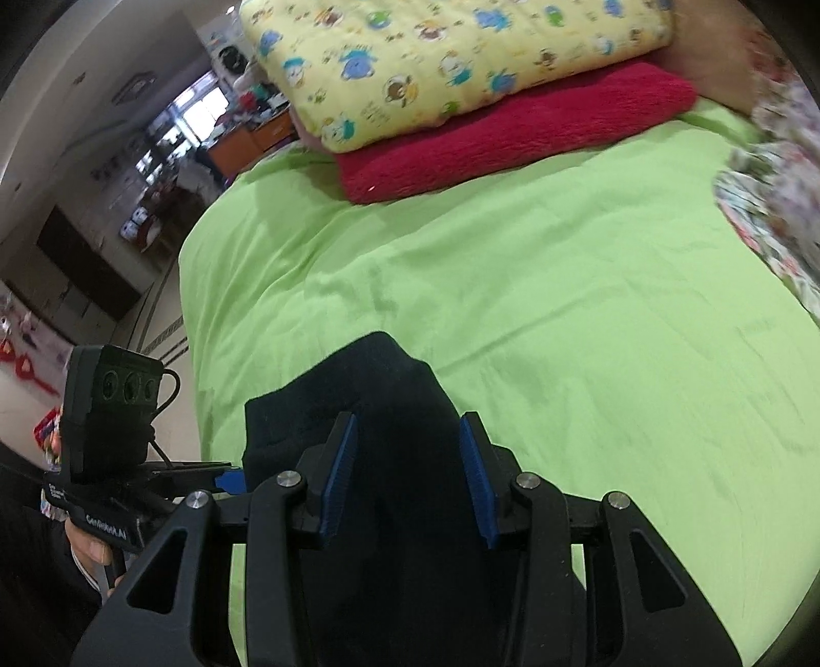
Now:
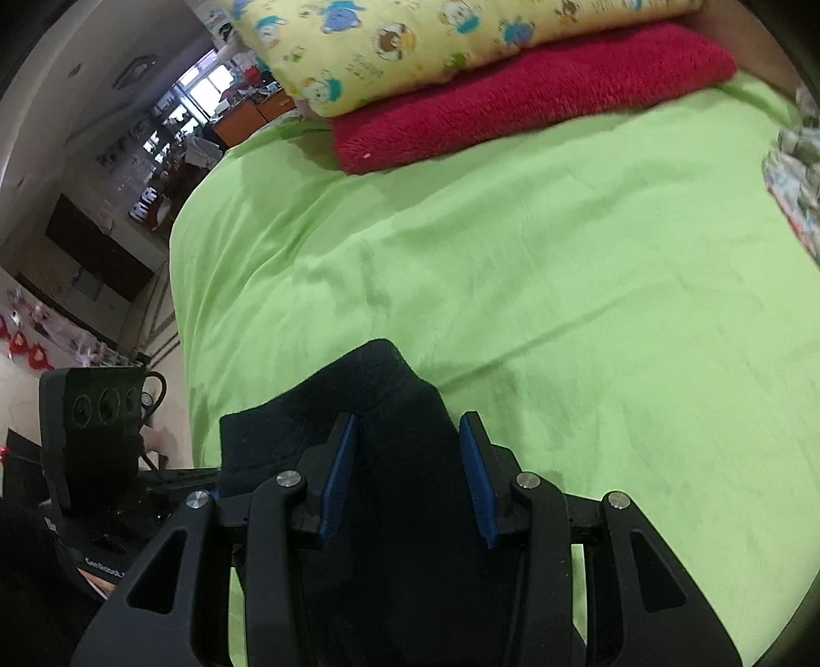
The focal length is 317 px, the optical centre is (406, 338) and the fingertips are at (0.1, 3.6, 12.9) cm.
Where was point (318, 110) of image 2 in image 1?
[331, 146]
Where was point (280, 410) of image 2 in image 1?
[298, 392]
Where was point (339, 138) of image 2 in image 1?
[347, 171]
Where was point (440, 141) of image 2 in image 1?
[434, 178]
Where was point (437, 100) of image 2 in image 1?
[433, 142]
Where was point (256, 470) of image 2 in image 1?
[276, 445]
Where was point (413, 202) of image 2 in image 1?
[411, 230]
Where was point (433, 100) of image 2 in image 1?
[429, 141]
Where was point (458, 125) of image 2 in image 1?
[450, 164]
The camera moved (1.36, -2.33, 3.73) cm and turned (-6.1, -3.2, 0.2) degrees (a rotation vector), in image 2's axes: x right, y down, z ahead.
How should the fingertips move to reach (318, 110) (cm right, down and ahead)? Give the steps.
Same point in image 1: (331, 146)
Lens distortion: too large to triangulate
Depth by eye ≈ 20.4 cm
Right of the camera ≈ -7.3 cm
Down from the camera ≈ -18.8 cm
From the fingertips = (right, down, depth) − fingertips = (-7.3, -18.8, 20.4) − (0.1, 3.6, 12.9) = (-7.4, -22.4, 7.5) cm
Would the fingertips close on that exact spot? no
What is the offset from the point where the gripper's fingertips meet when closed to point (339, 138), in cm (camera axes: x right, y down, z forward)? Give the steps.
Same point in image 1: (347, 171)
Lens distortion: too large to triangulate
Depth by eye ≈ 24.5 cm
Right of the camera ≈ -6.2 cm
Down from the camera ≈ -18.4 cm
From the fingertips = (right, down, depth) − fingertips = (-6.2, -18.4, 24.5) − (0.1, 3.6, 12.9) = (-6.3, -22.0, 11.6) cm
Would the fingertips close on that exact spot? no
